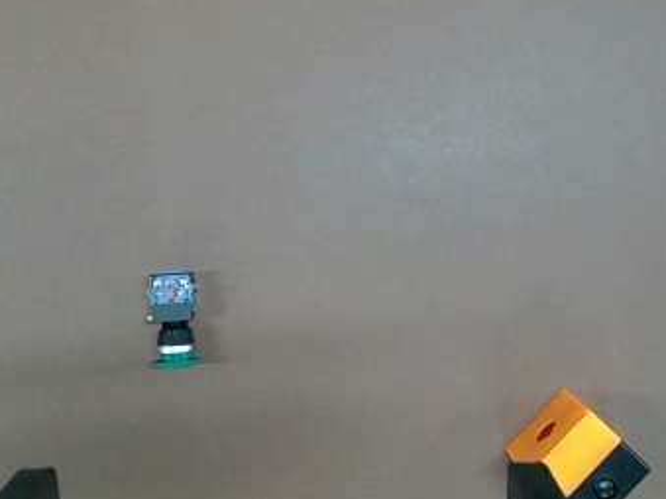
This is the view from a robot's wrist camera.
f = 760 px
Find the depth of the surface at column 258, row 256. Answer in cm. 65.1cm
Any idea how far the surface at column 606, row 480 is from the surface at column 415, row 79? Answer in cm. 35.0cm
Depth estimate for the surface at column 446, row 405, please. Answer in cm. 65.3cm
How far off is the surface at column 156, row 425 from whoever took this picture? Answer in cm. 66.0cm
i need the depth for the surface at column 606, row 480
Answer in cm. 57.9cm
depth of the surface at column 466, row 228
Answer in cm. 64.5cm
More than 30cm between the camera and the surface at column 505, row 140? yes
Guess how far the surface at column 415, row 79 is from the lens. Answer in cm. 64.0cm
